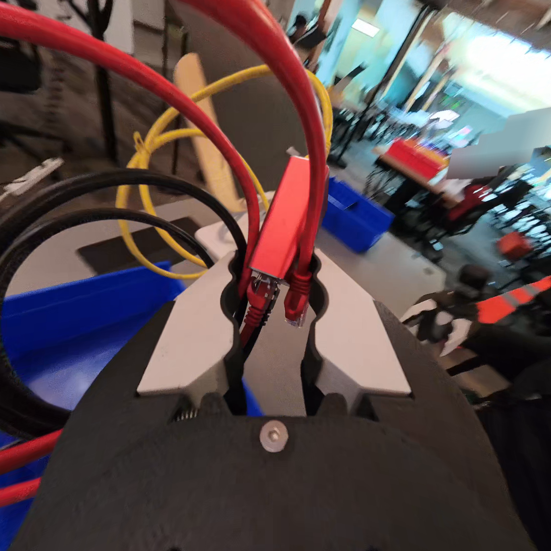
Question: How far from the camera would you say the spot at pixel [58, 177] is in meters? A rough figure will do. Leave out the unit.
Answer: 1.5

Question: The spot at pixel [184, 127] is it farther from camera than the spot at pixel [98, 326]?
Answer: Yes.

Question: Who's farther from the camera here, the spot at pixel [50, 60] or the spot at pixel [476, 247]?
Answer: spot at pixel [476, 247]

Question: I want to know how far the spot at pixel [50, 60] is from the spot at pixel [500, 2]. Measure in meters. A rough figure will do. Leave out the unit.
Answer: 7.0

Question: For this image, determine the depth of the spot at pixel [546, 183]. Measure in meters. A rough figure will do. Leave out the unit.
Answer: 4.5

